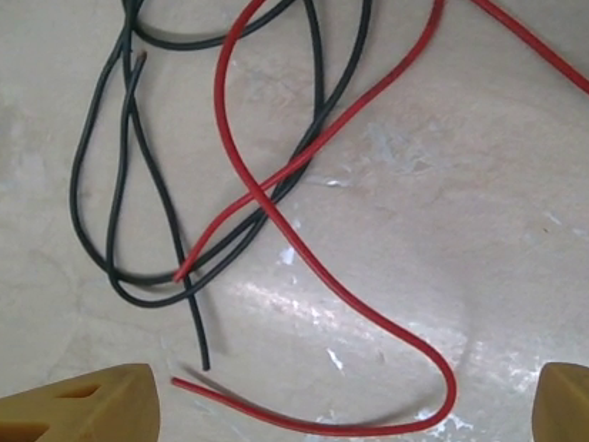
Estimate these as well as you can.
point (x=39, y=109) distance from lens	0.260 m
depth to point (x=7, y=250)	0.288 m
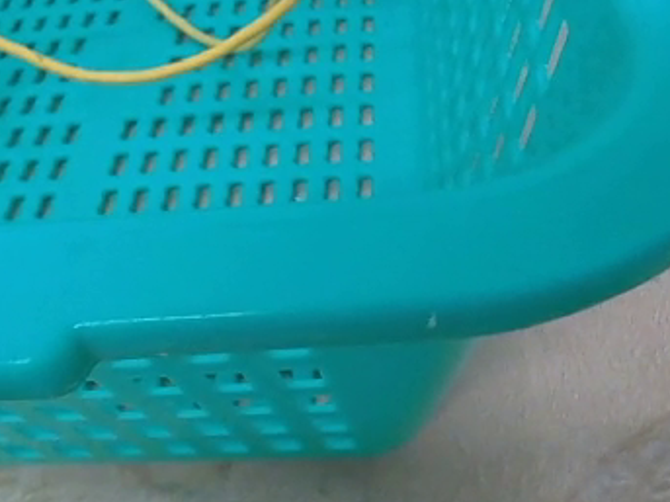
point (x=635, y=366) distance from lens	0.169 m
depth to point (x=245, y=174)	0.219 m
